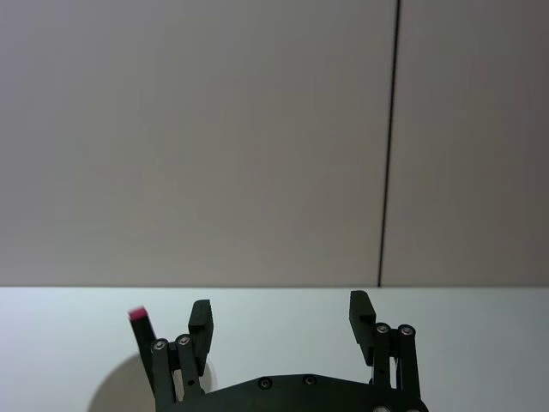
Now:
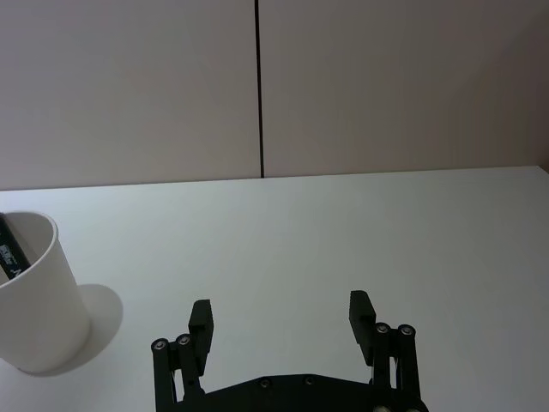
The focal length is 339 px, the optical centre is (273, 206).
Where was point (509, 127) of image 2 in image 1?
out of view
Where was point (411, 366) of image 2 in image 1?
on the gripper
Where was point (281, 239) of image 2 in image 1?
out of view
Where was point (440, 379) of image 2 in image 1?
out of view
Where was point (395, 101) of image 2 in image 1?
out of view
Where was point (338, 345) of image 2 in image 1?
out of view
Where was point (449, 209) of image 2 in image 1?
out of view
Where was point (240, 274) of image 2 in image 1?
out of view
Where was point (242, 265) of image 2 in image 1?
out of view
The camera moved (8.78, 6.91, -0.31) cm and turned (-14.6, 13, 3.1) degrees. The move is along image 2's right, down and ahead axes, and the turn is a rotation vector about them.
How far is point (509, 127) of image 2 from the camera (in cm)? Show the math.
Same point in image 1: out of view, so can't triangulate
Depth by eye ≈ 44.9 cm
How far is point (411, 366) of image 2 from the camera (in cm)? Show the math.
Same point in image 1: it moves with the camera, so can't triangulate
Depth by eye ≈ 12.6 cm
